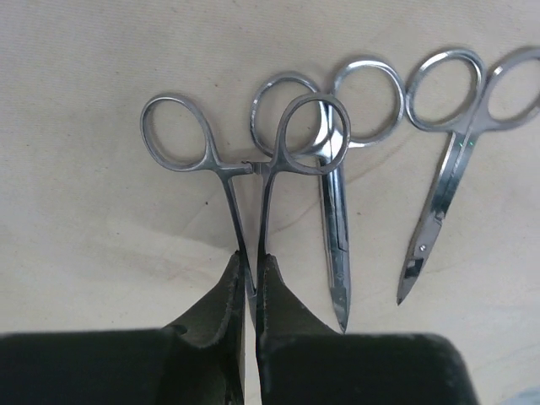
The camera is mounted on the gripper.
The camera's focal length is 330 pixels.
**Estimate how far pixel 215,236 lies from the scissors at 439,198 in the physical scene.
A. 0.065 metres B. 0.043 metres C. 0.099 metres**
C. 0.099 metres

**Distance of the forceps at 254,169 relative to pixel 453,136?
A. 0.037 metres B. 0.331 metres C. 0.076 metres D. 0.159 metres**
C. 0.076 metres

**I'd like to know which is nearer the camera: pixel 342,148 or pixel 215,236.
A. pixel 342,148 B. pixel 215,236**
A. pixel 342,148

**Let me know the depth of the scissors at 439,198.
A. 0.140 metres B. 0.064 metres C. 0.043 metres D. 0.095 metres**
A. 0.140 metres

